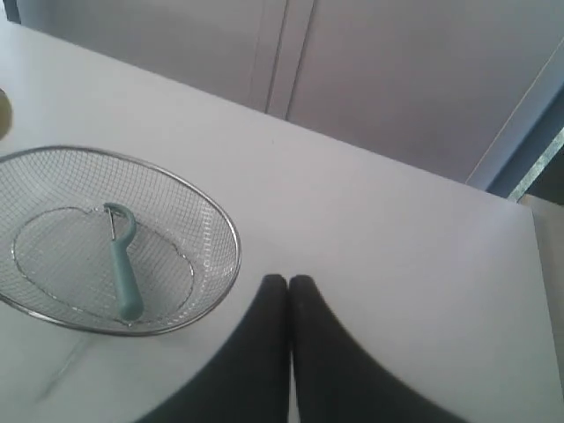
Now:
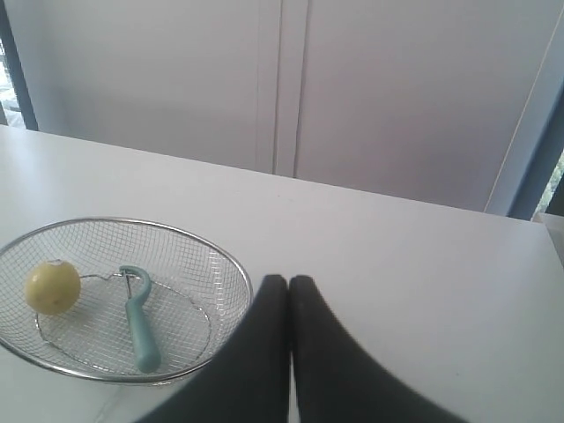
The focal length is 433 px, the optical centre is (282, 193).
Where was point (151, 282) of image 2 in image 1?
[136, 223]
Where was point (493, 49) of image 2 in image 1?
[523, 17]
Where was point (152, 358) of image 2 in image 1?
[135, 306]
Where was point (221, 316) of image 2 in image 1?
[207, 271]
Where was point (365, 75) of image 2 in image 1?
[383, 21]
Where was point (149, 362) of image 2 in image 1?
[131, 310]
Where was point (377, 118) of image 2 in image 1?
[386, 70]
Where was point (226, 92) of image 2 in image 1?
[229, 15]
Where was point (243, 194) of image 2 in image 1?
[237, 135]
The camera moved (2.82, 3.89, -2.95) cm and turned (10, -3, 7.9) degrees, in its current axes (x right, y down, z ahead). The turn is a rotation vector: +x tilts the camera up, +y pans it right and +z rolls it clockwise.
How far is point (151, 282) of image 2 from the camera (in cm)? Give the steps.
Match in image 1: (136, 223)
Lens distortion: small
Corrected for the turn = (136, 223) rotated by (-10, 3, -7.9) degrees = (167, 318)
Shift in y = 318 - 282 = 36 px
Pixels from centre = 318 - 193 = 125 px
Depth = (focal length × move down - pixels from centre × move ahead) / shift = (433 × 3.89 - 125 × (-2.95)) / 36 = (1684.37 - (-368.75)) / 36 = 2053.12 / 36 = 57.0 cm
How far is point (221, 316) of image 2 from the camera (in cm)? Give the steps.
Match in image 1: (207, 271)
Lens distortion: small
Corrected for the turn = (207, 271) rotated by (-10, 3, -7.9) degrees = (244, 360)
Shift in y = 360 - 316 = 44 px
Pixels from centre = 360 - 193 = 167 px
Depth = (focal length × move down - pixels from centre × move ahead) / shift = (433 × 3.89 - 167 × (-2.95)) / 44 = (1684.37 - (-492.65)) / 44 = 2177.02 / 44 = 49.5 cm
